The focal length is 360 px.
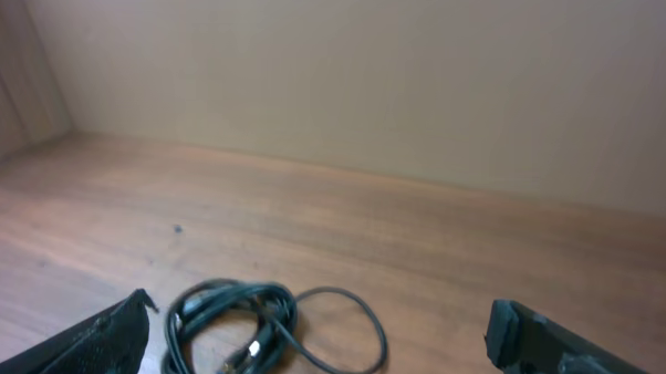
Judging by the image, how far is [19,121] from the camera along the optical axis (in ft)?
2.69

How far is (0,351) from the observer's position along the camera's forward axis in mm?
358

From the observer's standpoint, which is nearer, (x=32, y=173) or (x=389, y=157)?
(x=389, y=157)

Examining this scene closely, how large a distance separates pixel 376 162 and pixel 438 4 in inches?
10.65

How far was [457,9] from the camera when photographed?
498 mm

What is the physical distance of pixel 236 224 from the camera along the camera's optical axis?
542 millimetres

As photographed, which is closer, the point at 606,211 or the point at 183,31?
the point at 606,211

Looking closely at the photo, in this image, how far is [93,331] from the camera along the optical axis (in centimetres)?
7.1

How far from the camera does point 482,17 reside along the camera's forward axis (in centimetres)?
49.1

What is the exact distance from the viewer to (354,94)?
24.15 inches

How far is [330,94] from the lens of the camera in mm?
630

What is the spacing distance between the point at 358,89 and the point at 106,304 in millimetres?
475

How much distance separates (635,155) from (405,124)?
31.9cm

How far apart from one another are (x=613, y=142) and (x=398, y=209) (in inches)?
12.15

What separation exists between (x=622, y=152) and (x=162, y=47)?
815mm

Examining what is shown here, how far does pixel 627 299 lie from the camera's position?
15.73 inches

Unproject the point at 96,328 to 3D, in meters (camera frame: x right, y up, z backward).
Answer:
(-0.049, -0.029, -0.073)

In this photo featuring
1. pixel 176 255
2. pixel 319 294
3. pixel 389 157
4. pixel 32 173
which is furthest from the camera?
pixel 32 173

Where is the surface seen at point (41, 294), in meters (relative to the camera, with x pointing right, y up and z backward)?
(-0.355, -0.132, -0.424)

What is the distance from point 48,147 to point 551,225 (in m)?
1.06

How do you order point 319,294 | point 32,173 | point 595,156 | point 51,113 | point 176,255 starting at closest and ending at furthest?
point 319,294 < point 176,255 < point 595,156 < point 32,173 < point 51,113

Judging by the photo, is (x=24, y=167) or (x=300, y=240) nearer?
(x=300, y=240)

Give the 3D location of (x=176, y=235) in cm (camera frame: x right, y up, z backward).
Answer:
(-23.1, -7.1, -52.1)
